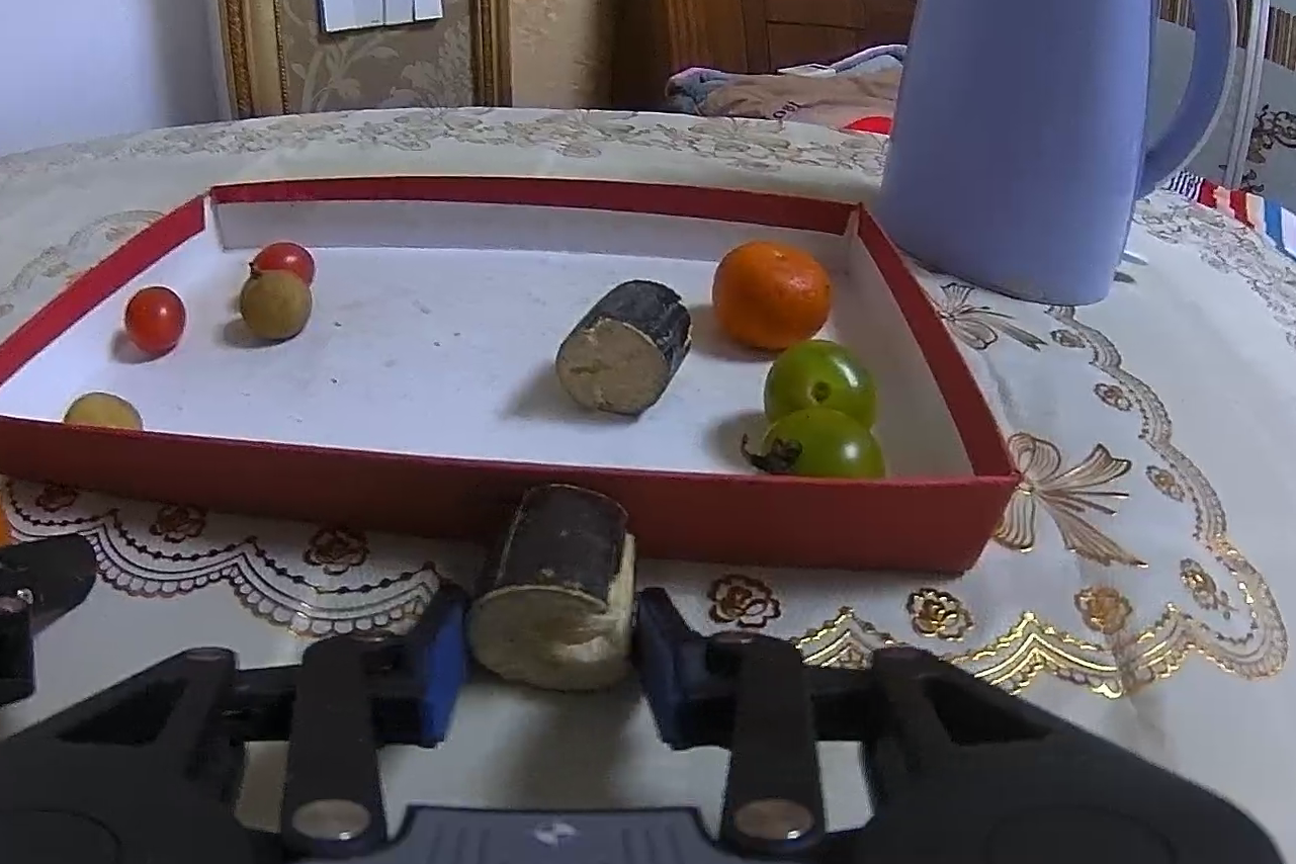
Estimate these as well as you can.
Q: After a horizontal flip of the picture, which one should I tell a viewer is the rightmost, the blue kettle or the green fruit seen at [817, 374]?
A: the green fruit
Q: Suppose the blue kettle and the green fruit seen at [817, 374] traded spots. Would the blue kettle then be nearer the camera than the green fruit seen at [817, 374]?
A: yes
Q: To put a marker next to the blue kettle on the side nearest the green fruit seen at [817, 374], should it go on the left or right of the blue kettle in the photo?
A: left
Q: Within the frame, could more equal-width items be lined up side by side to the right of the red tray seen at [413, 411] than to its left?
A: yes
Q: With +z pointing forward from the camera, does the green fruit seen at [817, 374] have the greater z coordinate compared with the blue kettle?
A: no
